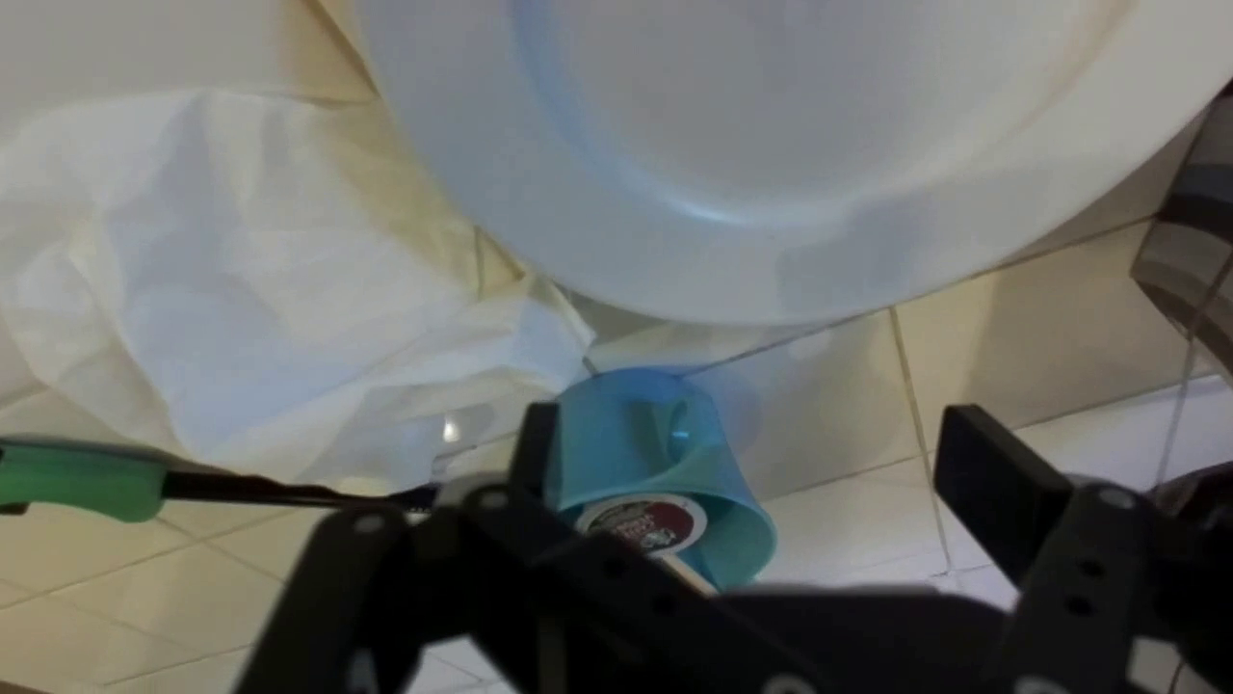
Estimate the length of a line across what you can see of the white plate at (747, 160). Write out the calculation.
True span ~ 19.2 cm
Edges: (427, 161), (1141, 161)
Span in the image = 1141 - 427 = 714 px
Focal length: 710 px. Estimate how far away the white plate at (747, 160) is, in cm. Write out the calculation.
Depth = focal length * true span / span in the image = 710 * 19.2 / 714 = 19.1 cm
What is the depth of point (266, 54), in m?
0.173
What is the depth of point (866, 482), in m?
0.346
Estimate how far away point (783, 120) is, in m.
0.189
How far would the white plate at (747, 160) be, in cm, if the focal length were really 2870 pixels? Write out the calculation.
Depth = focal length * true span / span in the image = 2870 * 19.2 / 714 = 77.2 cm
